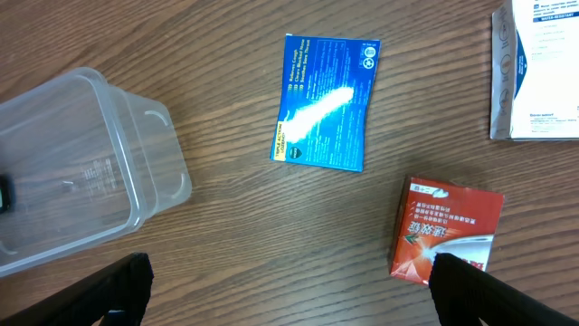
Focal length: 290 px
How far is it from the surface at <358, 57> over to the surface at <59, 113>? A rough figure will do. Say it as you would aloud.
thirty-one centimetres

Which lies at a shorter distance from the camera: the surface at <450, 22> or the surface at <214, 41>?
the surface at <450, 22>

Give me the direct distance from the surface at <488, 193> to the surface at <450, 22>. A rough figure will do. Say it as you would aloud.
fifteen centimetres

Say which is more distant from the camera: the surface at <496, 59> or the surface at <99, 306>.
the surface at <496, 59>

